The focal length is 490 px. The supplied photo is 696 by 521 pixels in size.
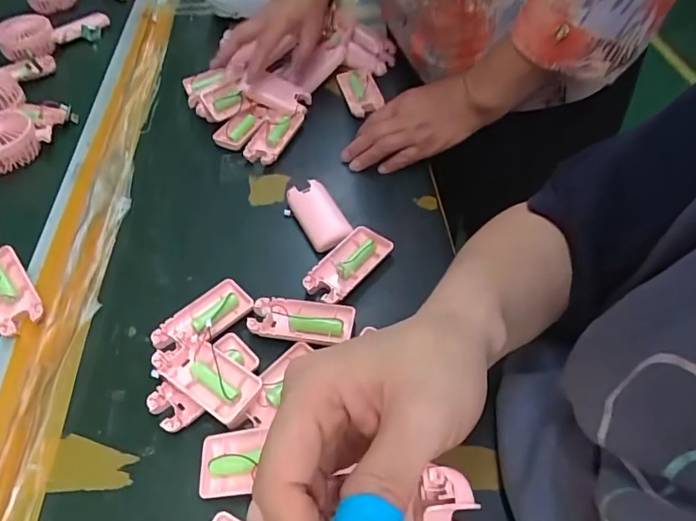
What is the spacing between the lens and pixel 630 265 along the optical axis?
303mm

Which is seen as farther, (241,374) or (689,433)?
(241,374)

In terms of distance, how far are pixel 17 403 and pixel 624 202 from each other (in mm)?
475

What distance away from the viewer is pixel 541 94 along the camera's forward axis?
1.707 ft

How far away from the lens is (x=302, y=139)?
0.60 metres

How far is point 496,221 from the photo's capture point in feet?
1.21

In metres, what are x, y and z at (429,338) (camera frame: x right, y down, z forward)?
(0.032, 0.031, 0.200)

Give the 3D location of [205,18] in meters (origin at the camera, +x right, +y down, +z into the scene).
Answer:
(-0.228, -0.384, 0.772)

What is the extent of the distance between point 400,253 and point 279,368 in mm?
168

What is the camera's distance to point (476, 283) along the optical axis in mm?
272

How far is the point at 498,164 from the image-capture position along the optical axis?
652 mm

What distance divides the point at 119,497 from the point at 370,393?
293 mm

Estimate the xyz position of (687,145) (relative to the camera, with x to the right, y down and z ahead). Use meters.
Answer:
(0.171, -0.058, 0.270)

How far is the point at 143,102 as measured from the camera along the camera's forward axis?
0.69 metres

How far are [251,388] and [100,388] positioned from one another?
0.15m

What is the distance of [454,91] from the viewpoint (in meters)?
0.52

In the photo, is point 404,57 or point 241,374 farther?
point 404,57

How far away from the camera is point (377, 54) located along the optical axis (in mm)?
673

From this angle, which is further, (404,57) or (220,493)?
(404,57)

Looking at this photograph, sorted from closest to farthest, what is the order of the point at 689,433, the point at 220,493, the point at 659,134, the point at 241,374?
the point at 689,433
the point at 659,134
the point at 220,493
the point at 241,374

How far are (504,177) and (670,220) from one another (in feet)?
1.34

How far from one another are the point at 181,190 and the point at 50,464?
31.5 cm

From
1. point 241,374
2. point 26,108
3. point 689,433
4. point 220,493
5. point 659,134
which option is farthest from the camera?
point 26,108
